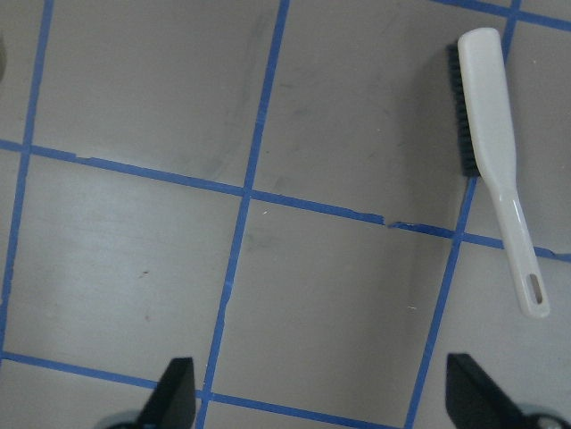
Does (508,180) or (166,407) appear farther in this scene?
(508,180)

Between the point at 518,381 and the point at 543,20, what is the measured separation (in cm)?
40.0

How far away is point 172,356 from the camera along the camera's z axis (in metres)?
0.473

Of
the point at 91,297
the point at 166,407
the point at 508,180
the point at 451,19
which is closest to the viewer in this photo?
the point at 166,407

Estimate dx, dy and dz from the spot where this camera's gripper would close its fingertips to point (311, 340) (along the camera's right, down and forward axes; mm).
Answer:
(13, 86, 310)

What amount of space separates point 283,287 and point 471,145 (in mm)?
258

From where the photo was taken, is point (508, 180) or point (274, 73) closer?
point (508, 180)

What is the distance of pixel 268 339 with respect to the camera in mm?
470

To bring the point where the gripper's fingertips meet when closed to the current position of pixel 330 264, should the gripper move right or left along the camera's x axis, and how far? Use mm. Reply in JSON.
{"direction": "right", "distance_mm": 33}

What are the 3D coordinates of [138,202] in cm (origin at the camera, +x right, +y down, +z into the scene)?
(-16.7, -1.0, 45.4)

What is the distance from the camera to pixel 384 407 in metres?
0.478

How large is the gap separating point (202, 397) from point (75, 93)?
36.7cm

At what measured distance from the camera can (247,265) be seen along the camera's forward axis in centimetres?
46.1

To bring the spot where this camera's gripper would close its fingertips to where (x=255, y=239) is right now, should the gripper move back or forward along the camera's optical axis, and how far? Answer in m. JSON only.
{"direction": "forward", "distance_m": 0.298}

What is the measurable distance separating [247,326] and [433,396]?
0.230m

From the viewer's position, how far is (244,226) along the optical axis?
45.6 cm

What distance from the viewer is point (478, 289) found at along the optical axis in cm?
46.2

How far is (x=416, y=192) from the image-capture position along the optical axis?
0.451 meters

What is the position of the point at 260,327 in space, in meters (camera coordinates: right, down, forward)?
(-0.034, 0.131, 0.469)

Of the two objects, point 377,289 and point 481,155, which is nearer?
point 481,155

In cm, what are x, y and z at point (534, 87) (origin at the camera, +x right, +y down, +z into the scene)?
(26.0, -13.3, 43.8)

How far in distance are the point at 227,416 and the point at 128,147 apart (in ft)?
1.072

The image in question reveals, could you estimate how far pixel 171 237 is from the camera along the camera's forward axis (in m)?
0.458

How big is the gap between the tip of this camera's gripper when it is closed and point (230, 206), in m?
0.311

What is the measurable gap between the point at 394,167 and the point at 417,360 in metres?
0.222

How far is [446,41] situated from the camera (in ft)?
1.425

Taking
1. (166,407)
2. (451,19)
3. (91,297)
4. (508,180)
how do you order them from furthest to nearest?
(91,297), (451,19), (508,180), (166,407)
